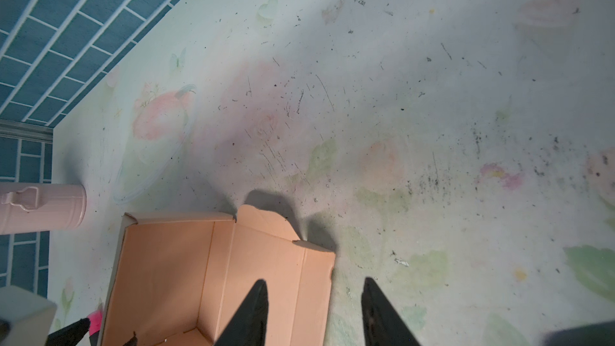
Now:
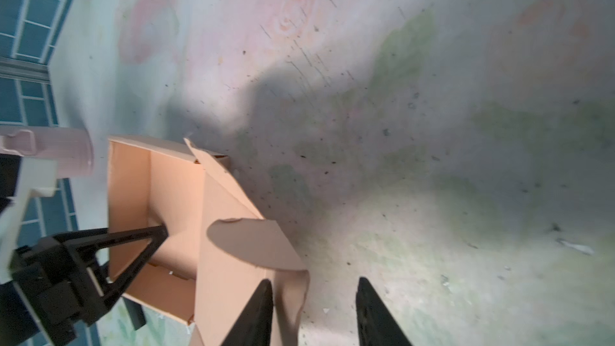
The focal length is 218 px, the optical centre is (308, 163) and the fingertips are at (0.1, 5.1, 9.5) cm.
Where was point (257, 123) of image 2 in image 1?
[238, 190]
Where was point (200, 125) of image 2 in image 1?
[195, 189]
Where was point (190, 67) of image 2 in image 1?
[193, 148]
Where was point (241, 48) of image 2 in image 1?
[232, 141]
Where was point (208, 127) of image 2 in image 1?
[201, 190]
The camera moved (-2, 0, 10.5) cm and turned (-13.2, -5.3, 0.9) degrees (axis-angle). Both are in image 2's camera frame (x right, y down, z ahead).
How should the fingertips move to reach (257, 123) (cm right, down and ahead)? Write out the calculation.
Match in image 1: (238, 190)
Lens distortion: small, but non-square pixels can throw off triangulation
Depth ≈ 20.1 cm
Right of the camera ≈ -4.8 cm
Down from the camera ≈ -3.5 cm
Offset = (right, down, depth) − fingertips = (-4.8, -3.5, 20.1) − (0.1, 5.1, 9.5) = (-4.9, -8.6, 10.6) cm
If I closed now, would that point be between the fingertips? no
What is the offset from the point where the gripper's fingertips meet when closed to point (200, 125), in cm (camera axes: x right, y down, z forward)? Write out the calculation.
Match in image 1: (195, 189)
Lens distortion: small
Corrected for the turn = (195, 189) rotated by (13.2, 5.3, -0.9) degrees = (220, 140)
Shift in x = 220 − 200 = 20 px
Pixels from centre = 220 − 308 = -88 px
Depth = (focal length × move right − pixels from centre × move ahead) / shift = (218 × (-2) − (-88) × 10.5) / 20 = (-436 − (-924)) / 20 = 488 / 20 = 24.4 cm
Right of the camera ≈ -12.2 cm
Down from the camera ≈ -3.9 cm
Offset = (right, down, depth) − fingertips = (-12.2, -3.9, 24.4) − (0.1, 5.1, 9.5) = (-12.3, -9.0, 14.9) cm
If I closed now, would that point be between the fingertips? no
